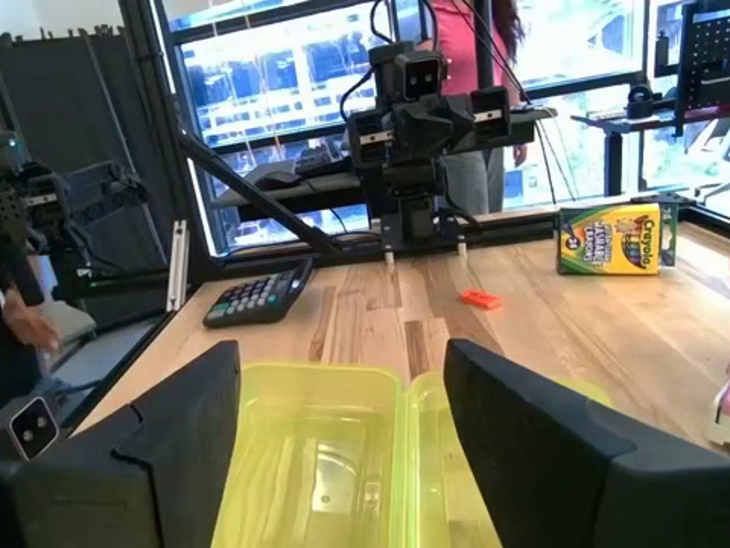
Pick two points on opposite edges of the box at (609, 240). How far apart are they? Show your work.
True span ≈ 7.7 cm
Opposite edges: (609, 206), (609, 273)
Span in pixels = 273 − 206 = 67 px
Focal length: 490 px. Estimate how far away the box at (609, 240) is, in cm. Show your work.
Distance from the camera = focal length × true span ÷ span in pixels = 490 × 7.7 ÷ 67 = 56.3 cm
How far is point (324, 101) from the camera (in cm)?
330.6
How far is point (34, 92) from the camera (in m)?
2.49
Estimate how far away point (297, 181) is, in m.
1.16
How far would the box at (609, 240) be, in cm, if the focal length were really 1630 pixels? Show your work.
Distance from the camera = focal length × true span ÷ span in pixels = 1630 × 7.7 ÷ 67 = 187.3 cm
